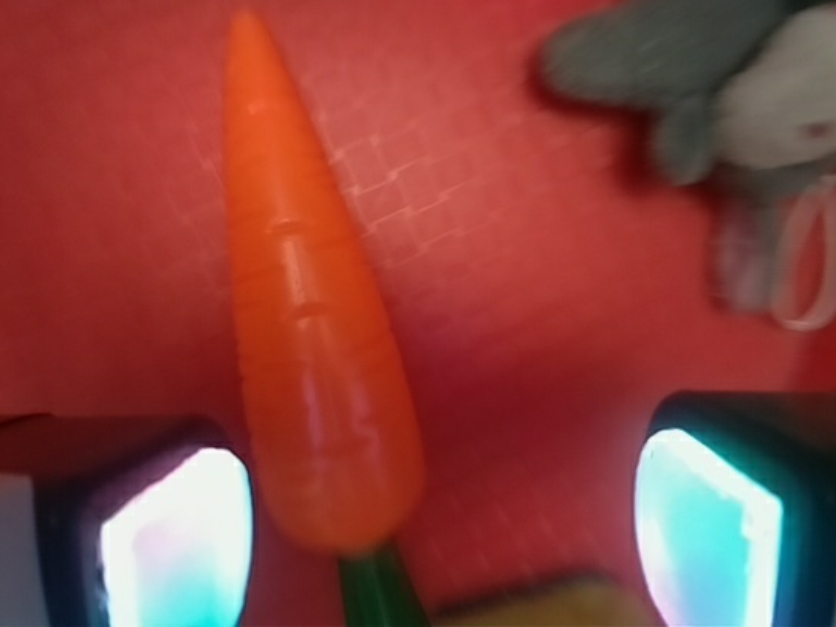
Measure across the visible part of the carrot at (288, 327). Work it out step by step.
Actual size ≈ 2.5 cm
Edge pixels: (235, 336), (385, 311)
Size in pixels = √((385 - 235)² + (336 - 311)²) = 152 px
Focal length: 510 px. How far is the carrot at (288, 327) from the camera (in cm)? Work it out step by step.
Distance from the camera = focal length · actual size / size in pixels = 510 · 2.5 / 152 = 8.4 cm
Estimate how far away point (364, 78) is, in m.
0.109
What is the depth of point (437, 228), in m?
0.113
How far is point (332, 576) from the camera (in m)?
0.110
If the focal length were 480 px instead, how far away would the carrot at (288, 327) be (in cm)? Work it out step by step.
Distance from the camera = focal length · actual size / size in pixels = 480 · 2.5 / 152 = 7.9 cm
